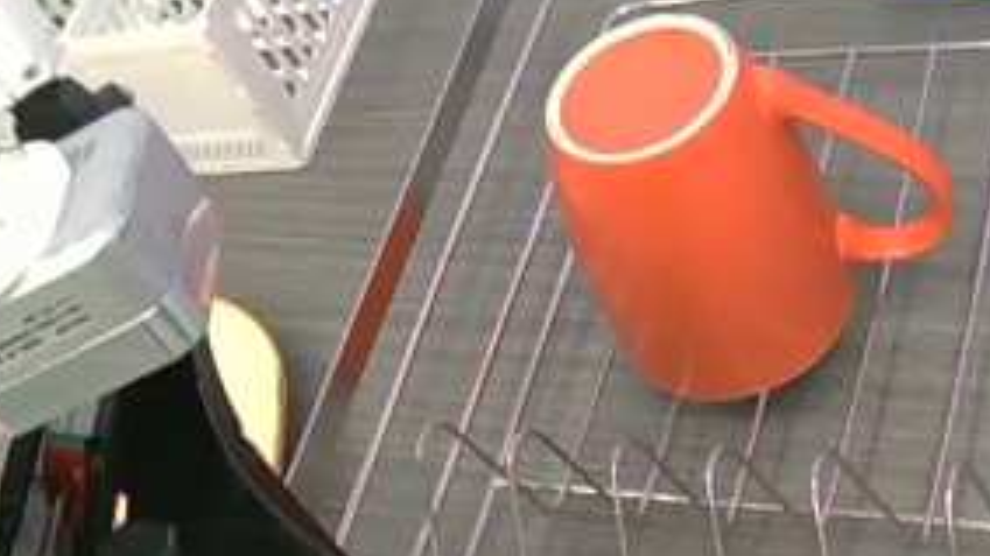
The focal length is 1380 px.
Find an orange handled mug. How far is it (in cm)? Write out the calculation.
Position in the image: (718, 250)
Endpoints: (581, 51), (845, 322)
Size in the image = sqrt((845 - 581)^2 + (322 - 51)^2) = 378 px
Real size ≈ 11.4 cm
Distance = focal length * real size / size in the image = 1380 * 11.4 / 378 = 41.6 cm
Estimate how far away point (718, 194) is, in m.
0.372
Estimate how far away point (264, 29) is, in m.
0.604
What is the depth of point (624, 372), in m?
0.503
